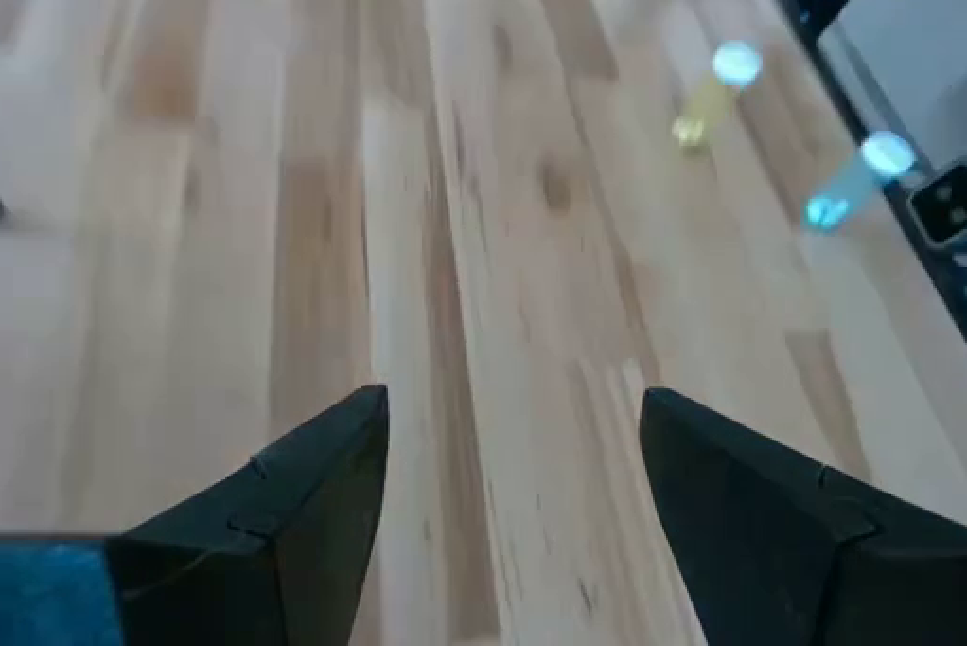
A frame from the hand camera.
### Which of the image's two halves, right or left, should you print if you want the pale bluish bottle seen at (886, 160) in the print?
Right.

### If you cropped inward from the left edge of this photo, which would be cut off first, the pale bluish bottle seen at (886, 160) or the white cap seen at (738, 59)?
The white cap.

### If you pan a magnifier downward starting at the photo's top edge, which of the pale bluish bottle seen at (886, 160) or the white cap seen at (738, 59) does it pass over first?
The white cap.

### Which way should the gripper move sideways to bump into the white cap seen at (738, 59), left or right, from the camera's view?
Right.

